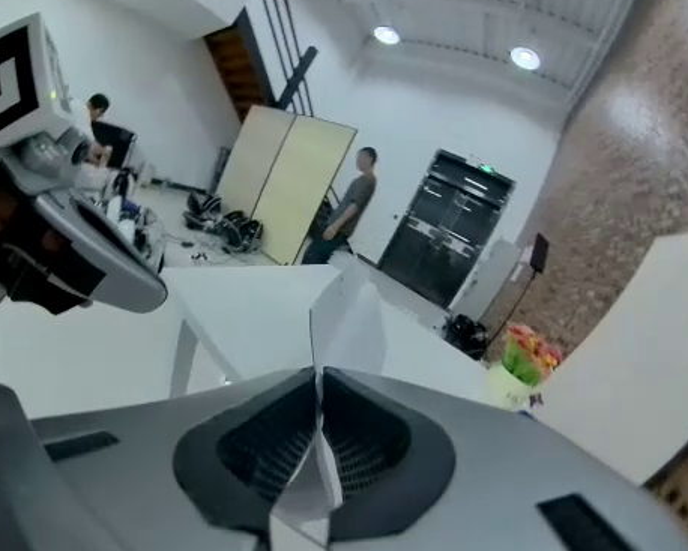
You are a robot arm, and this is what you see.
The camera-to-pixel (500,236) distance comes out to 4.4 metres.
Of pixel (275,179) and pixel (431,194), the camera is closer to pixel (275,179).
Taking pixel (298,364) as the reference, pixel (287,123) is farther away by 2.2 metres.
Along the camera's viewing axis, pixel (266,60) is 2.9 metres out.
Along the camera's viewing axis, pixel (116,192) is 1.6 metres out.
